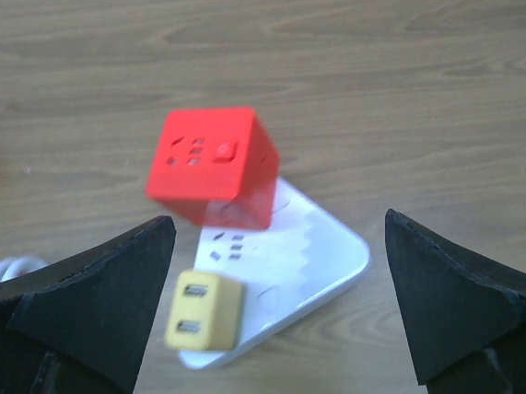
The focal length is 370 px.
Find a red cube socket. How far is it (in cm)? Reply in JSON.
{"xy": [214, 172], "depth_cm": 19.8}
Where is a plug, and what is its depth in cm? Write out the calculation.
Location: (204, 319)
Edge pixels: (199, 350), (212, 273)
Apparent size = √((212 − 199)² + (350 − 273)²) = 78 px
True size ≈ 3.7 cm
Distance from the camera = focal length × true size ÷ apparent size = 370 × 3.7 ÷ 78 = 17.6 cm
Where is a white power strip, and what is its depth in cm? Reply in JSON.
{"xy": [294, 265], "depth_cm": 22.9}
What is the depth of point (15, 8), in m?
0.380
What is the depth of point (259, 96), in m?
0.332
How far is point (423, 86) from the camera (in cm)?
33.5
